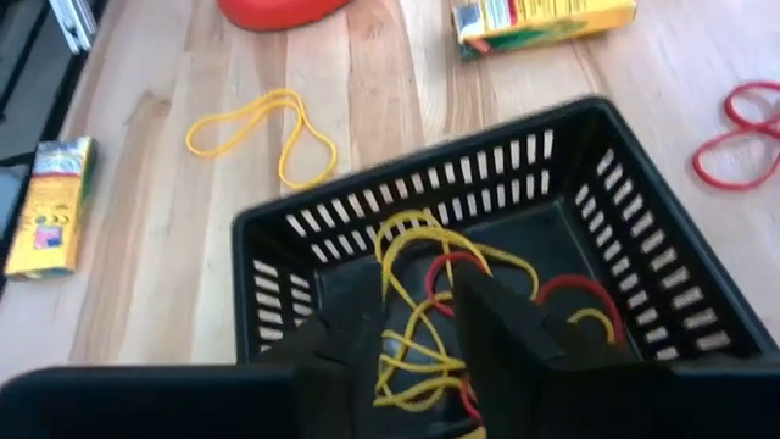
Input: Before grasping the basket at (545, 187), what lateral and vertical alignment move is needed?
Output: Shift it 0.063 m to the right and 0.003 m up.
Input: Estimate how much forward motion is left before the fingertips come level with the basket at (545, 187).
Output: Estimated 0.083 m.
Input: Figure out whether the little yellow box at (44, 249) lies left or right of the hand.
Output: Confirmed: left.
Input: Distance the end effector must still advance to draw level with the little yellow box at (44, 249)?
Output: It's 0.115 m.
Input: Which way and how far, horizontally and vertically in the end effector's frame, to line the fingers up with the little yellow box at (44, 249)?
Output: The sideways and vertical offset from the gripper's axis to the little yellow box at (44, 249) is 0.215 m to the left and 0.044 m down.
